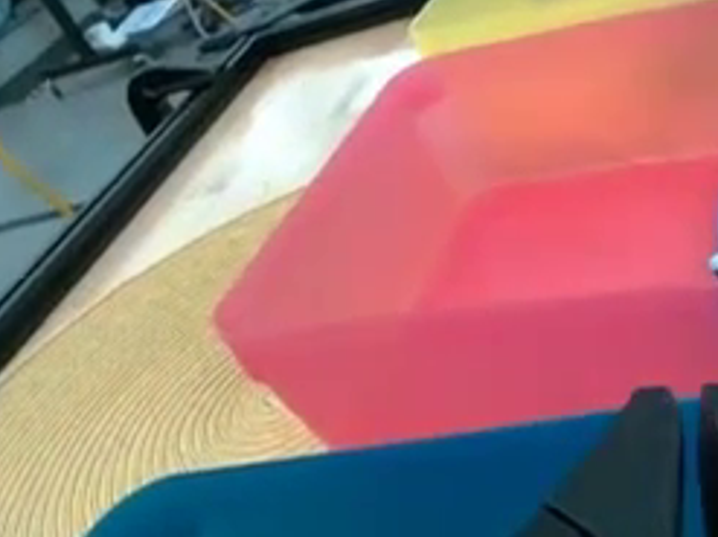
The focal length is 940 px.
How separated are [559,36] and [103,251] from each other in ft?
1.164

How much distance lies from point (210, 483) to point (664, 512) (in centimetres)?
19.5

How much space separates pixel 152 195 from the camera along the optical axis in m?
0.683

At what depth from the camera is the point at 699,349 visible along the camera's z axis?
23.4 cm

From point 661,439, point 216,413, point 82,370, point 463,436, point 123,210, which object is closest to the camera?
point 661,439

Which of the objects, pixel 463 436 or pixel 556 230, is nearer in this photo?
pixel 463 436

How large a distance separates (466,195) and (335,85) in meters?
0.279

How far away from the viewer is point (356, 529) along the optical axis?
0.793 ft

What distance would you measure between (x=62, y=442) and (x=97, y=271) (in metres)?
0.173

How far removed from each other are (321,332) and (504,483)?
90mm

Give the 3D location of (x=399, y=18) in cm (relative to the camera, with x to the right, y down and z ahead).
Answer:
(3.5, -20.3, 77.6)

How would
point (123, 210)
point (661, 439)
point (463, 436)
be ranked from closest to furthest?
point (661, 439)
point (463, 436)
point (123, 210)

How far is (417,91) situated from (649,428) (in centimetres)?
35.8

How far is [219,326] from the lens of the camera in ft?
1.069

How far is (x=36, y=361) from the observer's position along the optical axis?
0.548m

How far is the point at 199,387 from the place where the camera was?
1.472 ft

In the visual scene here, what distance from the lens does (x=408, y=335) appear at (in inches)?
10.92

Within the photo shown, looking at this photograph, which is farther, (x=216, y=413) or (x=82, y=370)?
(x=82, y=370)

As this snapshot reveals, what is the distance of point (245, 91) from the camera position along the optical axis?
79.1cm

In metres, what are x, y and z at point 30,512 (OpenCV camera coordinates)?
(-0.129, 0.100, 0.429)

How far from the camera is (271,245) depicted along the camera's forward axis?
34.9 cm

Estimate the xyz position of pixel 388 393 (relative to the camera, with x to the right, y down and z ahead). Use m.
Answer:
(0.010, 0.039, 0.302)
